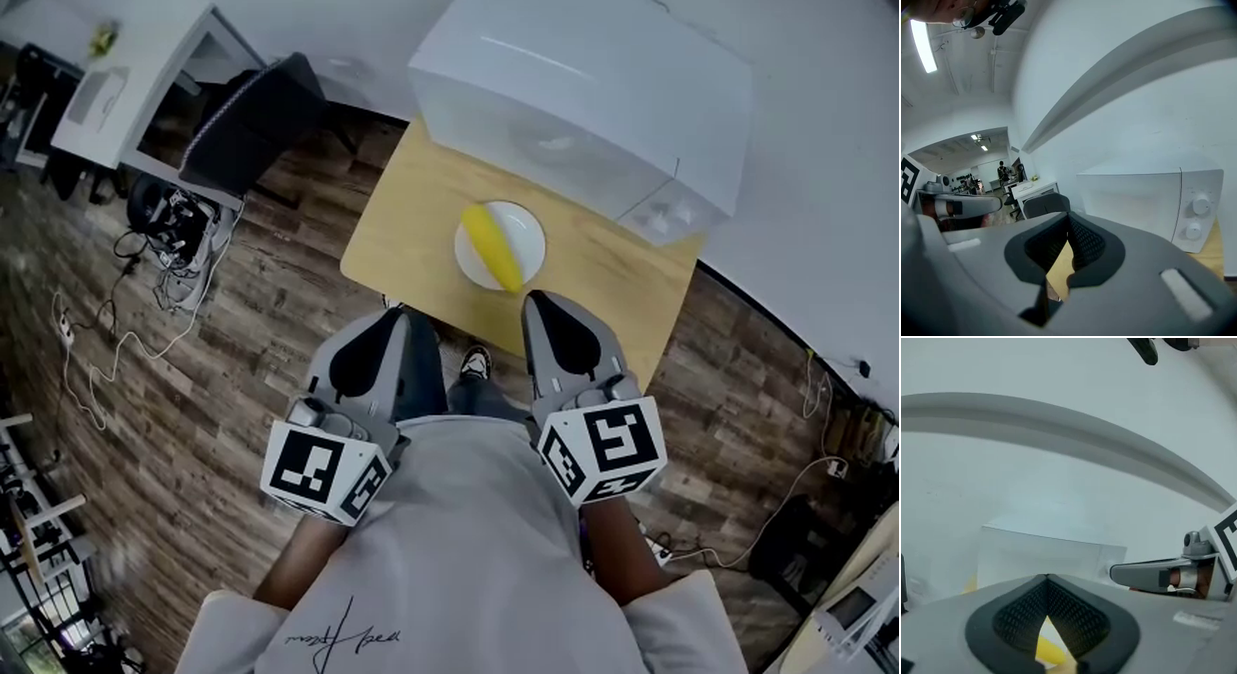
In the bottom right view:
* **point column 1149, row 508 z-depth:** 857 millimetres
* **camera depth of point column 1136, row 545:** 857 millimetres
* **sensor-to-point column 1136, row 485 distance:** 818 millimetres
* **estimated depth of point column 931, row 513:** 540 millimetres
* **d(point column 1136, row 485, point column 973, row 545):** 958 millimetres
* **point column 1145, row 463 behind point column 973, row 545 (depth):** 209 millimetres
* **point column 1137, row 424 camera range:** 622 millimetres
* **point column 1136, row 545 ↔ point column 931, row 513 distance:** 1201 millimetres
